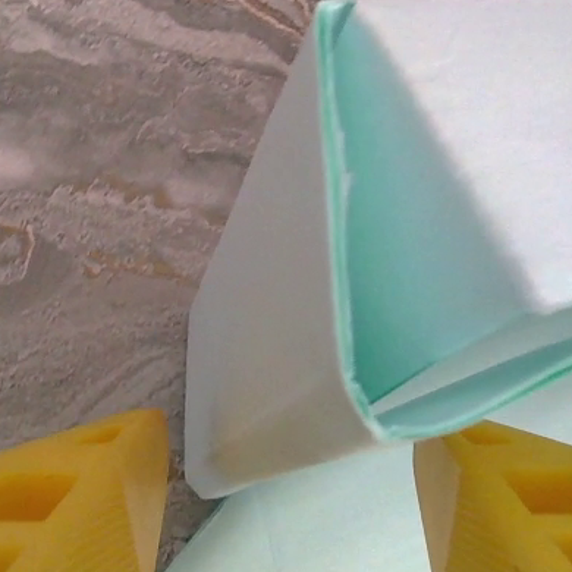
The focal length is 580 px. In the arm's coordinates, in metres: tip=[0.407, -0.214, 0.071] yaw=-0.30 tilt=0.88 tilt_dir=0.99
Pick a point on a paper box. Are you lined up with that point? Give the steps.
Paper box: pixel (490, 195)
Going straight down, the gripper lands at: (222, 448)
Offset right in the image: about 0.000 m
Offset up in the image: about 0.019 m
Image right, in the arm's axes = (cos(yaw), sin(yaw)) = (cos(-0.30), sin(-0.30)) = (0.955, -0.296)
Image up, in the arm's axes = (-sin(yaw), cos(yaw)) = (0.296, 0.955)
Move = offset right * image right + offset up * image up = 0.000 * (0.955, -0.296) + 0.019 * (0.296, 0.955) = (0.006, 0.018) m
Target = tip + move = (0.407, -0.214) + (0.006, 0.018) = (0.413, -0.196) m
Distance to move = sqrt(0.006^2 + 0.018^2) = 0.019 m
Lined up (within 0.02 m)? 0.019 < 0.02, so yes
